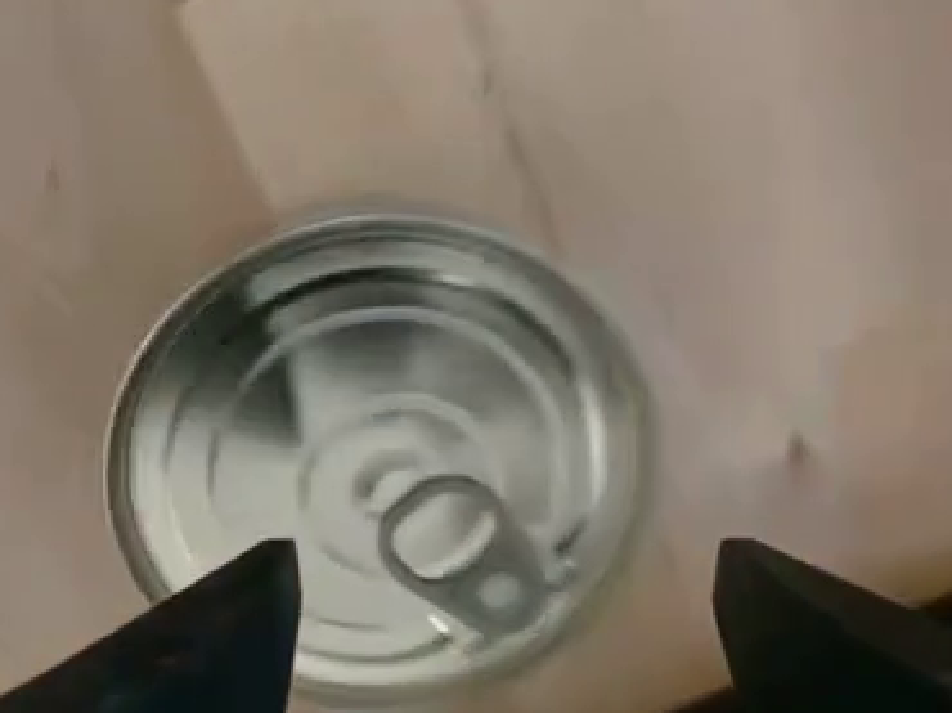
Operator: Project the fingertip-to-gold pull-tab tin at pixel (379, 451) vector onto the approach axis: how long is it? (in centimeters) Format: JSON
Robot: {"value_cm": 5.6}
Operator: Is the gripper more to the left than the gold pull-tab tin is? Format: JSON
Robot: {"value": false}
